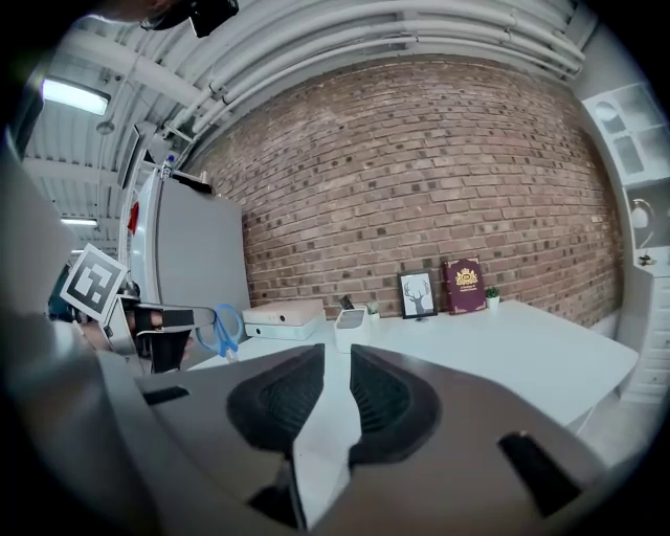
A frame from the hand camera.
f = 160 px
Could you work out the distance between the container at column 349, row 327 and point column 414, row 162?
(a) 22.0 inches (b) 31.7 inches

b

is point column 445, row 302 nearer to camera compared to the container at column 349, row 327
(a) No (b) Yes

a

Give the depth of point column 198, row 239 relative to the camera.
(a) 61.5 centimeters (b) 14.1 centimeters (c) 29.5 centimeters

a

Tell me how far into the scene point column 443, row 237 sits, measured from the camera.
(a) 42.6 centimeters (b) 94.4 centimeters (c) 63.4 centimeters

c

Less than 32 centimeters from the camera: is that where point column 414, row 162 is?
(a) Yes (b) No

b

